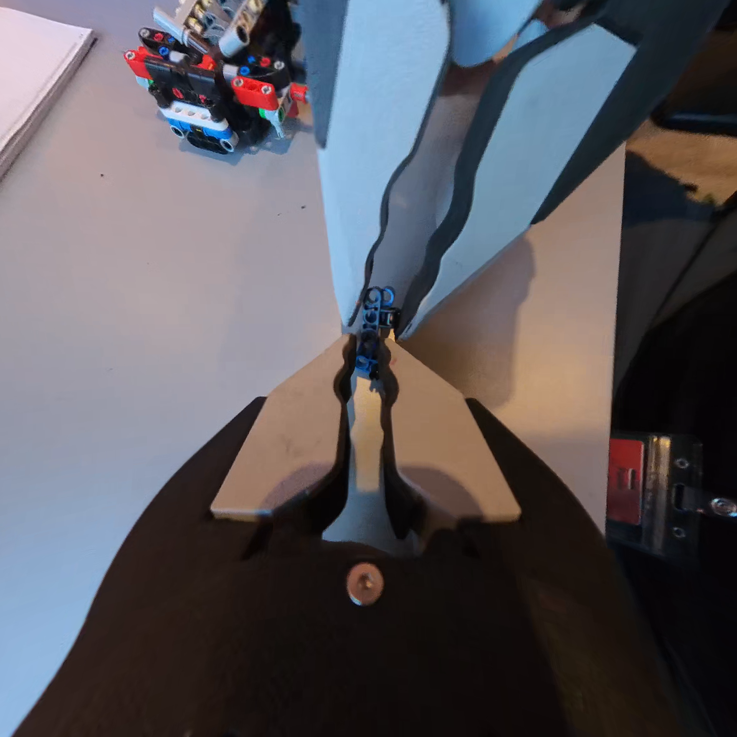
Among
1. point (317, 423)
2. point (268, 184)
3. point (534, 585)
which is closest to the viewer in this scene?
point (534, 585)

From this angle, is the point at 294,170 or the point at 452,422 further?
the point at 294,170

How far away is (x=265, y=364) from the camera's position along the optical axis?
15.6 centimetres

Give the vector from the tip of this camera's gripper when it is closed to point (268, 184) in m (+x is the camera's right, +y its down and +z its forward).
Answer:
(-0.057, -0.091, 0.026)

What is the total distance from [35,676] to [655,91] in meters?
0.294

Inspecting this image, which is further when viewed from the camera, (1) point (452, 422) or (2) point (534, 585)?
(1) point (452, 422)

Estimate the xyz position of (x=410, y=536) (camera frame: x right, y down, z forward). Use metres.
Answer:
(0.019, 0.075, 0.137)

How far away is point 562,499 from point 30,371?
0.236 m

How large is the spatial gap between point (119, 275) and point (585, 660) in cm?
22.7

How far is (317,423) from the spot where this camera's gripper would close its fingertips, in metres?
0.075

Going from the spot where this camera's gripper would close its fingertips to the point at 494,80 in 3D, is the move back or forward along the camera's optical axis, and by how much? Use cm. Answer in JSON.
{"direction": "back", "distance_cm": 7.1}

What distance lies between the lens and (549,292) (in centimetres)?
15.9

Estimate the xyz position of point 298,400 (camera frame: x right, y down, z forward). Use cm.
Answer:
(-2.1, 1.0, 9.4)

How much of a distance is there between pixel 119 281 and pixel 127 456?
9.4 cm

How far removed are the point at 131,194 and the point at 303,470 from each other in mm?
204

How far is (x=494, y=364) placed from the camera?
0.500 ft

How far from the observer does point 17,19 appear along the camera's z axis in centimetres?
20.6

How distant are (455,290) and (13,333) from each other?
22.6 centimetres

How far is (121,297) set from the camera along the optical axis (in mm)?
166

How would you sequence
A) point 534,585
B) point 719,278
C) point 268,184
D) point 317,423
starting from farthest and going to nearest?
point 719,278 → point 268,184 → point 317,423 → point 534,585

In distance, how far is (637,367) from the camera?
0.758 ft

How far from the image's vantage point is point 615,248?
162 mm

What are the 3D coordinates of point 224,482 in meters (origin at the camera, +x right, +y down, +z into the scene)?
(-0.033, 0.026, 0.070)

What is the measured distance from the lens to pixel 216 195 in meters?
0.177

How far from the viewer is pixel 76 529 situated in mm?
142

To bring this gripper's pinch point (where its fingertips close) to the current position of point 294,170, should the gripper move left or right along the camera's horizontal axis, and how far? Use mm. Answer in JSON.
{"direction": "left", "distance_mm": 43}

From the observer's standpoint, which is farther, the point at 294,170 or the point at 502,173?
the point at 294,170
